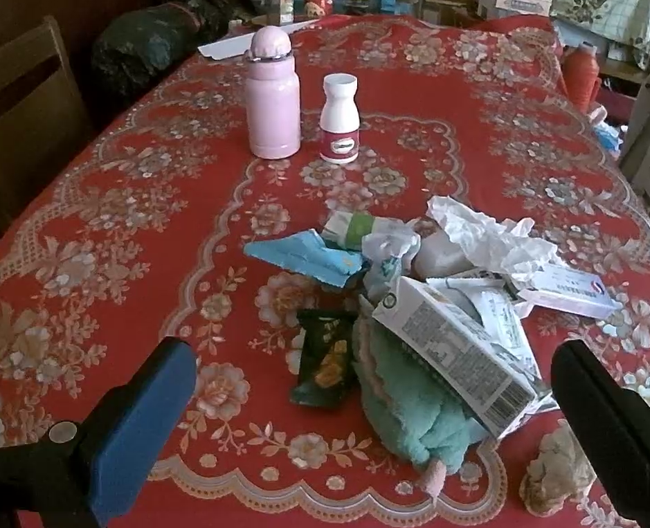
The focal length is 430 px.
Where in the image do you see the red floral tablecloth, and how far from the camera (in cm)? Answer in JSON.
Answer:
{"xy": [115, 261], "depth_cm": 38.0}

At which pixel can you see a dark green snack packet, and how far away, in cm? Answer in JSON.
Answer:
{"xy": [322, 358], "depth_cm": 29.4}

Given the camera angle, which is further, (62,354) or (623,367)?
(62,354)

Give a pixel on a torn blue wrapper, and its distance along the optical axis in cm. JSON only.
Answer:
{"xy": [304, 261], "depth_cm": 29.7}

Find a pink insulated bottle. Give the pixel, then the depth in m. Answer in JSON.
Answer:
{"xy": [272, 95], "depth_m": 0.457}

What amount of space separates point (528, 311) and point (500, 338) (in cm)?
7.0

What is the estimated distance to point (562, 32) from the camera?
226.0 cm

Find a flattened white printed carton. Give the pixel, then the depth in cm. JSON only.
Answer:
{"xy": [459, 360], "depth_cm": 22.1}

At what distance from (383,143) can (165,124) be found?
0.330 metres

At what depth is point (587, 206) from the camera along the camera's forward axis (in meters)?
0.422

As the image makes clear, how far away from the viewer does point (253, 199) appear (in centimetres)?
44.4

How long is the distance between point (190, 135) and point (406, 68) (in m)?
0.439

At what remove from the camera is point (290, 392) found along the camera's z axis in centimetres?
28.0

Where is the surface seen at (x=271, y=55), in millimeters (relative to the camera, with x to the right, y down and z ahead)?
(-64, -227, 428)

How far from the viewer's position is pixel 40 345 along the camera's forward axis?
12.04 inches

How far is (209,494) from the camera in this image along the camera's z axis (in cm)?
22.9

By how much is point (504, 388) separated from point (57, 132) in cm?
102.4

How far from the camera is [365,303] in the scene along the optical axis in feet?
0.923

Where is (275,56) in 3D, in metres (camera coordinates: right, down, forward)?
(-0.059, -0.226, 0.430)

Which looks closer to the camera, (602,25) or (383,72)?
(383,72)

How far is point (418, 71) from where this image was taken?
0.742 metres

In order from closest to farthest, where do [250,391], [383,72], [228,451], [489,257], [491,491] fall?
[491,491] < [228,451] < [250,391] < [489,257] < [383,72]
